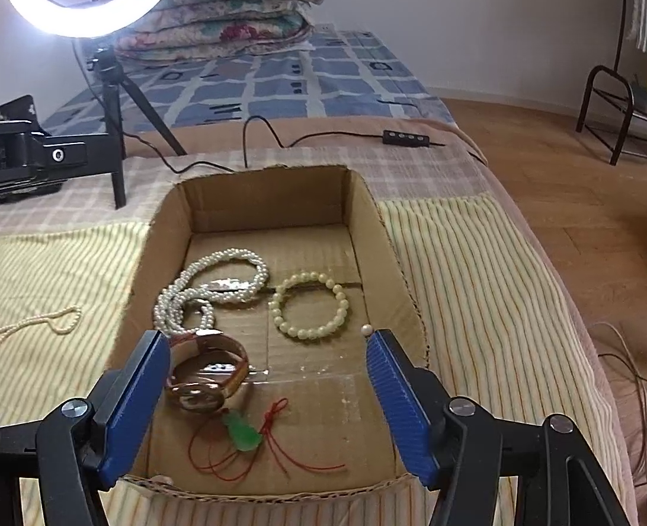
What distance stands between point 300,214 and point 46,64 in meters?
0.972

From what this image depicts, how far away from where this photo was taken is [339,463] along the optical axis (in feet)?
0.641

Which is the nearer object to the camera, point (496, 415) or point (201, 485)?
point (201, 485)

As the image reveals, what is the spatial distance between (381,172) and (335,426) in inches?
12.32

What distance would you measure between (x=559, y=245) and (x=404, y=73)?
24.19 inches

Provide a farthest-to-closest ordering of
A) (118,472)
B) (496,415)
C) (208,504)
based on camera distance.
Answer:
(496,415) → (208,504) → (118,472)

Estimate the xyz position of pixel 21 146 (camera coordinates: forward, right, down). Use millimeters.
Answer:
(75, -87, -33)

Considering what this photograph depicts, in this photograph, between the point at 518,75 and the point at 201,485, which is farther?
the point at 518,75

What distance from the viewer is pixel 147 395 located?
87mm

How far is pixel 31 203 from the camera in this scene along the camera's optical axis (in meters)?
0.397

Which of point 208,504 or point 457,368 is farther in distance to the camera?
point 457,368

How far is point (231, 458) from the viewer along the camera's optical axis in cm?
19.5

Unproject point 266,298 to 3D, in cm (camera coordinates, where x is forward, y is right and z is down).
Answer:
(28.6, -4.5, 2.8)

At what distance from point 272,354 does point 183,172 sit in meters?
0.297

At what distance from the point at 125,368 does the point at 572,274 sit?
3.187 feet

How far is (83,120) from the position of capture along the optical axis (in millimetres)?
663

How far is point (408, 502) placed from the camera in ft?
0.592

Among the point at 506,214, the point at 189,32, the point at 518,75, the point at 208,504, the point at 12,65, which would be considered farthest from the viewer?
the point at 518,75

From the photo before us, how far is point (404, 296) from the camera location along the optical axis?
22.0 centimetres

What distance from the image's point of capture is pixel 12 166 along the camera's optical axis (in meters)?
0.075

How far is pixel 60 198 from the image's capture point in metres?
0.402

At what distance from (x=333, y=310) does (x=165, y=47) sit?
1.065 m

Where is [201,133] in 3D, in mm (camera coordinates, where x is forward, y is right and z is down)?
(518, -185, -201)
